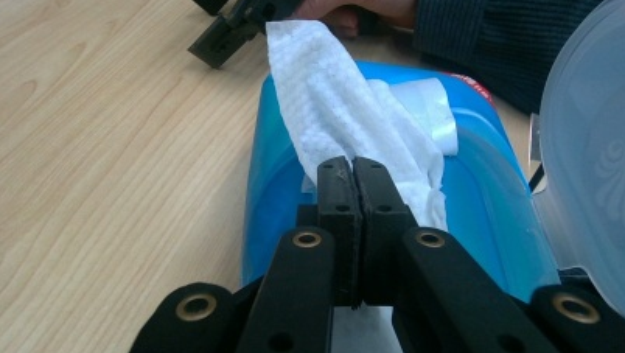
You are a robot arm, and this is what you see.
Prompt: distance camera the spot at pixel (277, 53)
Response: approximately 13.5cm

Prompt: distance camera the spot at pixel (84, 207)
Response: approximately 19.4cm

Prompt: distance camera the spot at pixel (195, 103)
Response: approximately 24.3cm

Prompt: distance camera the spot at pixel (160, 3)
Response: approximately 31.1cm

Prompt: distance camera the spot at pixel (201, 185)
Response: approximately 20.5cm

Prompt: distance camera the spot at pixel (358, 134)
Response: approximately 11.7cm

